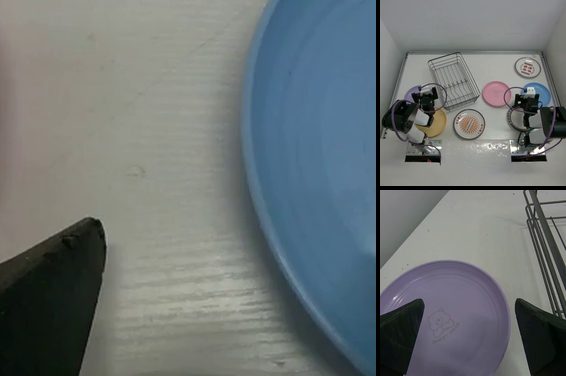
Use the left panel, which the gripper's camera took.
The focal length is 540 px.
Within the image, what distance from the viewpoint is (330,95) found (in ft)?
0.636

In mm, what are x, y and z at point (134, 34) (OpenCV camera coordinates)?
(-20, -59, 208)

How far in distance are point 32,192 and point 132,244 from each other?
3.8 centimetres

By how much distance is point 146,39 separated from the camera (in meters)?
0.207

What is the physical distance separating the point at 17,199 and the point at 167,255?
5.3cm

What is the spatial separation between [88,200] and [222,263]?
49mm

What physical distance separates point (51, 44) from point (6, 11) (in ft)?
0.074

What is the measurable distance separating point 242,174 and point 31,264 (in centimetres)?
9.3

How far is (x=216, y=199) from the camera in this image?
188 mm

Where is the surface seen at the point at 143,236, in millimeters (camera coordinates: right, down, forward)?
(-14, 16, 185)

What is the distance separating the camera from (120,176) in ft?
0.628

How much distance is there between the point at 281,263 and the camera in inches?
6.14

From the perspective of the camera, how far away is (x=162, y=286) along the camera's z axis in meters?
0.180

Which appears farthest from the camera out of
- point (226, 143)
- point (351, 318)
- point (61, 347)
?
point (226, 143)

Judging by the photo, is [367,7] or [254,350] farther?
[367,7]

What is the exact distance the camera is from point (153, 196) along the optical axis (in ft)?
0.620

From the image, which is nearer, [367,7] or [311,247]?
[311,247]

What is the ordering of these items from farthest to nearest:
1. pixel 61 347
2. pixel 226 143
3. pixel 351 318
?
pixel 226 143, pixel 351 318, pixel 61 347

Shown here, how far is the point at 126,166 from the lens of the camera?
0.192 meters

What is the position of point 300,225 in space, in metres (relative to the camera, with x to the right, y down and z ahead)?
(0.037, 0.012, 0.177)

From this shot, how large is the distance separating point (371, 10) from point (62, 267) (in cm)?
15.5

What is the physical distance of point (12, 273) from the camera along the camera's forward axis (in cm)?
11.1
